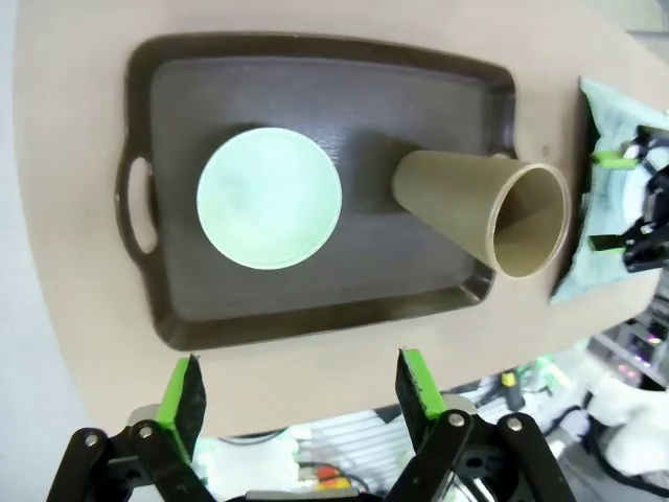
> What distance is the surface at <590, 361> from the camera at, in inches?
31.2 in.
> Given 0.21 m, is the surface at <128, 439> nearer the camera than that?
Yes.
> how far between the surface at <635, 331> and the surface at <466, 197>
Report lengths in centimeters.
315.3 cm.
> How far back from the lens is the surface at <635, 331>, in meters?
2.306 m.
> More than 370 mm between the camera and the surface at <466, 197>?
No.
